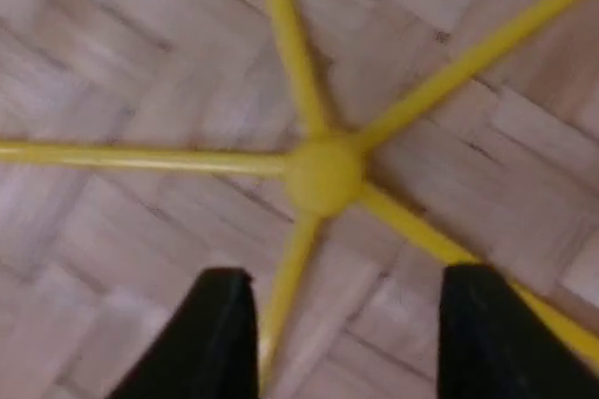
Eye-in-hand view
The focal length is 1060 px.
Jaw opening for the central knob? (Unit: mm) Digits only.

14

